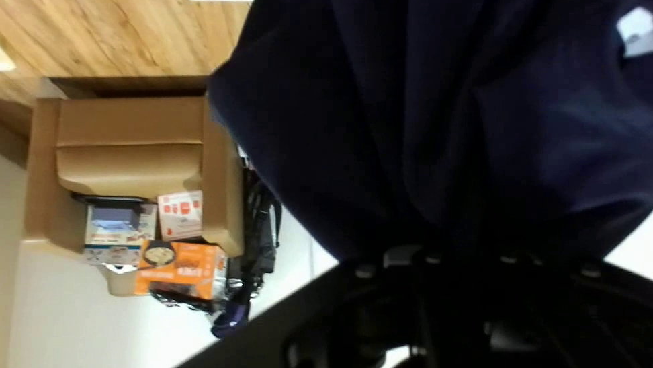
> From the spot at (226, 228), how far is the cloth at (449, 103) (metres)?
2.10
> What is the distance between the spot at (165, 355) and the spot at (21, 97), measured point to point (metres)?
1.37
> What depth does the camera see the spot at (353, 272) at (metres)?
0.12
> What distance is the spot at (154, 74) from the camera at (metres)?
2.15
